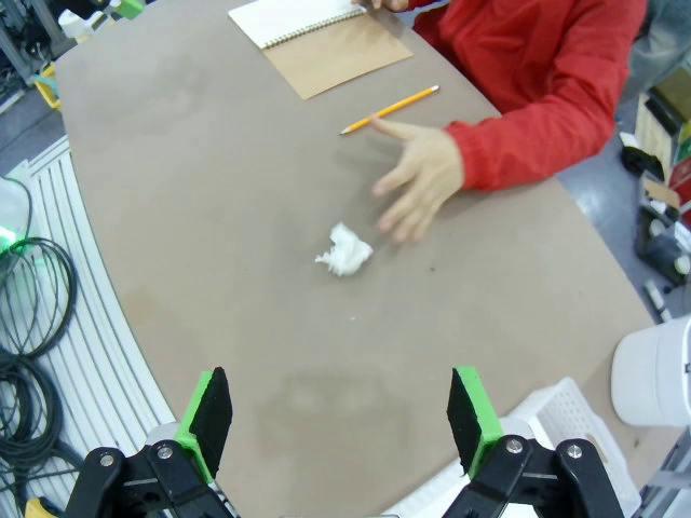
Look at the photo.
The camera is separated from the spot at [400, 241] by 17.0 inches.
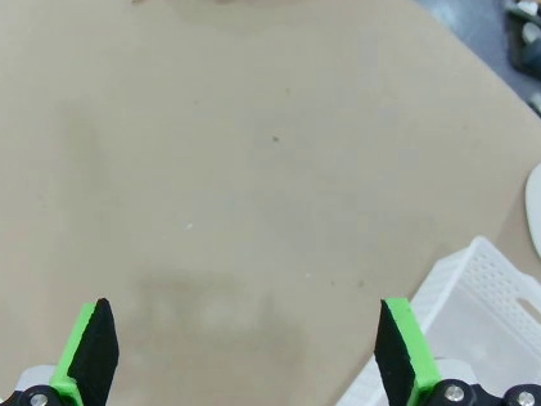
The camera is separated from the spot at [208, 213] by 15.9 inches.
